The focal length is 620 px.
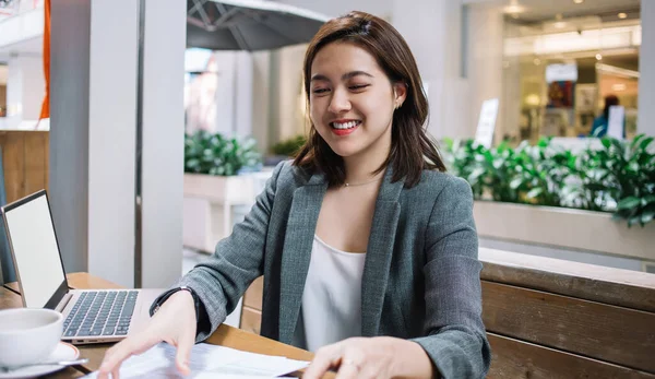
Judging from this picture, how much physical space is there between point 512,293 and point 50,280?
110 centimetres

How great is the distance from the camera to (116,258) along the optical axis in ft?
6.44

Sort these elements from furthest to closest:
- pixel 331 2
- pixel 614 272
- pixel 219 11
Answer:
pixel 331 2
pixel 219 11
pixel 614 272

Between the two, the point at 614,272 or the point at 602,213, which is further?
the point at 602,213

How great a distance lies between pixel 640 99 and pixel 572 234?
2.87m

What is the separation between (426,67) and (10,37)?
6667 millimetres

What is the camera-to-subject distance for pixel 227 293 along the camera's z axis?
4.31 feet

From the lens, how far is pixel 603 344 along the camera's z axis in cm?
143

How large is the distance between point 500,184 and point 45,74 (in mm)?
3377

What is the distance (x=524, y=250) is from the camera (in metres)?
4.24

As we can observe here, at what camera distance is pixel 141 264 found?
2.00 meters

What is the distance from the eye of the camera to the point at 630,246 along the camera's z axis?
368 centimetres

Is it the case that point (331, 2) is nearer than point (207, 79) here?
Yes

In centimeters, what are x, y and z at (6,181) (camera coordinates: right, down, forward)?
(-94, -2, 180)

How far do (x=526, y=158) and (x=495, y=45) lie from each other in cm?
432

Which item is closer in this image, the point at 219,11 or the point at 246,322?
the point at 246,322

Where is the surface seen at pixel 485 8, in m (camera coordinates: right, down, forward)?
(2.07, -2.38, 8.12)

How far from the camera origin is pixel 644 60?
6.07 meters

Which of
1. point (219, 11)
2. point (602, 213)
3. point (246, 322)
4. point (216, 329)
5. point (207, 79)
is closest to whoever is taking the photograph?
point (216, 329)

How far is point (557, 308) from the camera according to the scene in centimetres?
150

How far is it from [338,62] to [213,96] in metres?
10.6

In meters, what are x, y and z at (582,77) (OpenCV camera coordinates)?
(3.40, -1.50, 8.23)

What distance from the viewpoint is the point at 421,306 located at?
50.8 inches
